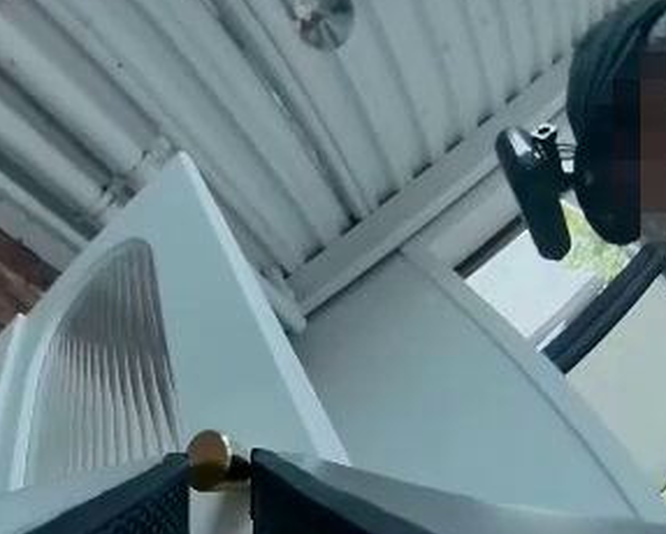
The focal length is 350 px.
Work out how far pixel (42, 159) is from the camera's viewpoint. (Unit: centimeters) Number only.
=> 66.4
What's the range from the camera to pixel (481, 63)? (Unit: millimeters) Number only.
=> 1709
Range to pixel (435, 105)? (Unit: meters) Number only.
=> 1.705
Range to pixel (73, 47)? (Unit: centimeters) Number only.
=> 83.0
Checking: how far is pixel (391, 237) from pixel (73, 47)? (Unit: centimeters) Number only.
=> 152.6
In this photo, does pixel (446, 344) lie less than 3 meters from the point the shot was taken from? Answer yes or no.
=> yes
